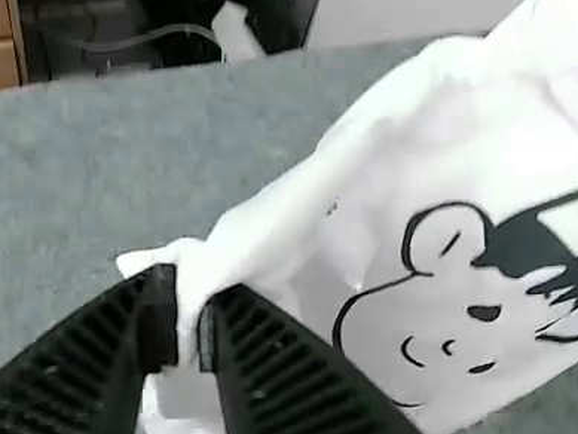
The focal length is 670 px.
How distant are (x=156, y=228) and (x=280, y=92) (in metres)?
0.19

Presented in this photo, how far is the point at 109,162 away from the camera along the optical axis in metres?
0.53

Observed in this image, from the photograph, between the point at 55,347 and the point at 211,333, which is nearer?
the point at 55,347

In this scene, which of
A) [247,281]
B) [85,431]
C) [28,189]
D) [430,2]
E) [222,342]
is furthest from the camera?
[430,2]

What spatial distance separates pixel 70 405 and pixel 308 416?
0.03 meters

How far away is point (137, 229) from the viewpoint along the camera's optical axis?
0.50 meters

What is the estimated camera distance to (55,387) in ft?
0.31

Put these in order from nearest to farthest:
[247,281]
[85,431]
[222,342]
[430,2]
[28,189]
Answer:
[85,431]
[222,342]
[247,281]
[28,189]
[430,2]

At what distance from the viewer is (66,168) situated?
52.5cm

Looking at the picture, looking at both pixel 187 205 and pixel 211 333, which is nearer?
pixel 211 333

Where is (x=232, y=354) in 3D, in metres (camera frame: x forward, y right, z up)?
(0.109, -0.009, -0.022)

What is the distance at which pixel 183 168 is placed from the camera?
1.775 feet

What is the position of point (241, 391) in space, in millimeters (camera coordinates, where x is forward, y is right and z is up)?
(101, -7, -25)

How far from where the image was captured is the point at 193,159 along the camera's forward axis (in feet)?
1.80

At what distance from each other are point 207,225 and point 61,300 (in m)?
0.12

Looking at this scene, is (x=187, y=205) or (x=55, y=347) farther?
(x=187, y=205)

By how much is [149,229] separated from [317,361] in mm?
410

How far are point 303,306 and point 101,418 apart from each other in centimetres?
6.8

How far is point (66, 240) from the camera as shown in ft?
1.59

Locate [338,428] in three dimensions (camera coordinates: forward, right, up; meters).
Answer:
(0.092, 0.006, -0.027)

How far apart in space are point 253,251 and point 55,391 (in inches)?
2.03

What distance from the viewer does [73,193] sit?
511 millimetres

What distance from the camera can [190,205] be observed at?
1.704ft
